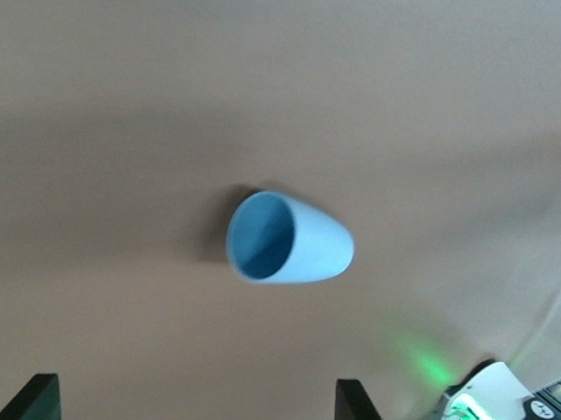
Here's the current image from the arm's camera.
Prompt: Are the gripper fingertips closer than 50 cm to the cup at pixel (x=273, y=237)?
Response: Yes

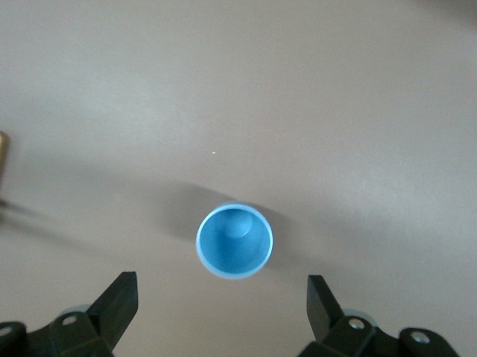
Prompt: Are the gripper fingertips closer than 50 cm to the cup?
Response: Yes

